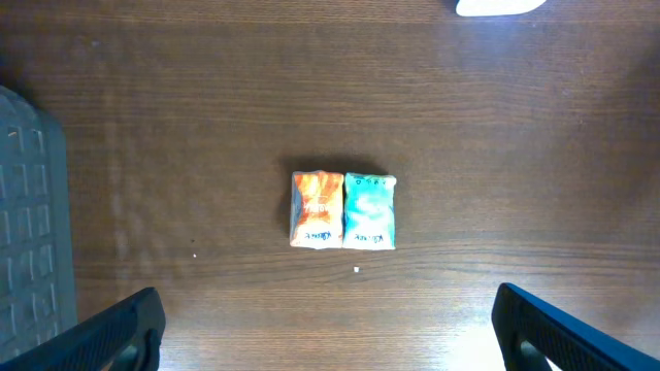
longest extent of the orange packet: 76 mm.
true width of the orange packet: 52 mm.
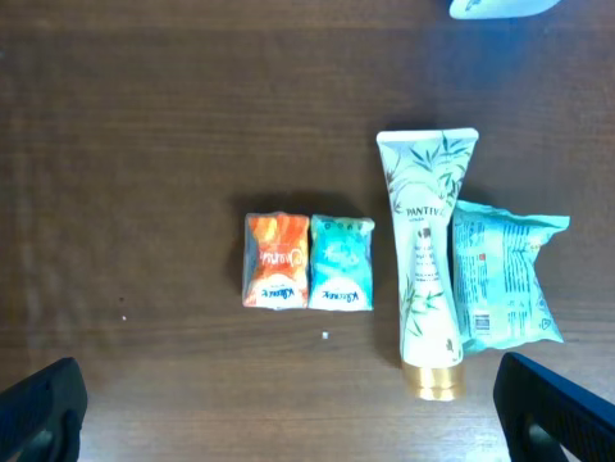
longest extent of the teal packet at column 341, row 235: 72 mm.
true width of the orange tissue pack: 50 mm.
